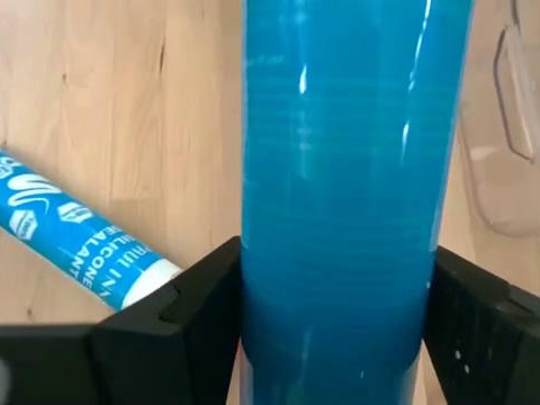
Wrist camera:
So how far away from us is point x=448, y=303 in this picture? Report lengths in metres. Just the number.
0.079

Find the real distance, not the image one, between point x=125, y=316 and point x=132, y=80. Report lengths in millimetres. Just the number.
301

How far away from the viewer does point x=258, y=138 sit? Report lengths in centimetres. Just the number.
7.2

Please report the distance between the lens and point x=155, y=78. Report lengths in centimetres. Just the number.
31.8

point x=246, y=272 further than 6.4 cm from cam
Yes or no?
yes

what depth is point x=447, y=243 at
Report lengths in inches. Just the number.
10.1

